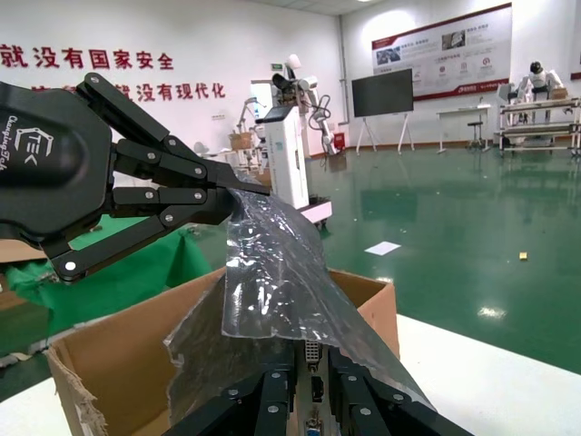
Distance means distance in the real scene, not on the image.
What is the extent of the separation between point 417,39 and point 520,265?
5.284m

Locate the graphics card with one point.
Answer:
(313, 364)

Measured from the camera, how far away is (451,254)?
8.290ft

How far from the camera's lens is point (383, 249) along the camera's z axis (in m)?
2.777

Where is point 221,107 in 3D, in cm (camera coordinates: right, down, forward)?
(-117.3, -187.6, 591.7)

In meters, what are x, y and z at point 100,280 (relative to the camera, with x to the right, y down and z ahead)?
(-0.630, 0.196, 1.159)

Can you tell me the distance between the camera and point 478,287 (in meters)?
2.056

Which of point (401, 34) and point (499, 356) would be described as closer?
point (499, 356)

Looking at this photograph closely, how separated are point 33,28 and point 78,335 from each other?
5.532m

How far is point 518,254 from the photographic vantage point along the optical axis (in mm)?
2387

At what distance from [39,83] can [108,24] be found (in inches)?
47.55

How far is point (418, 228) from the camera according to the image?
3.115 m

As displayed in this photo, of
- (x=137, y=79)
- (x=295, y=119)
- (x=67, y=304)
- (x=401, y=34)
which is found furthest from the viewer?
(x=401, y=34)

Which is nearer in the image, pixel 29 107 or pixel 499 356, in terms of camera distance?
pixel 29 107

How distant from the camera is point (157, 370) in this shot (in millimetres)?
467

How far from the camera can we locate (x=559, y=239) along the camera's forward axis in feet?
8.253

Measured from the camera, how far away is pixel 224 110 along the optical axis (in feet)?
19.496

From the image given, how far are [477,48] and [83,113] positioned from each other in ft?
22.637
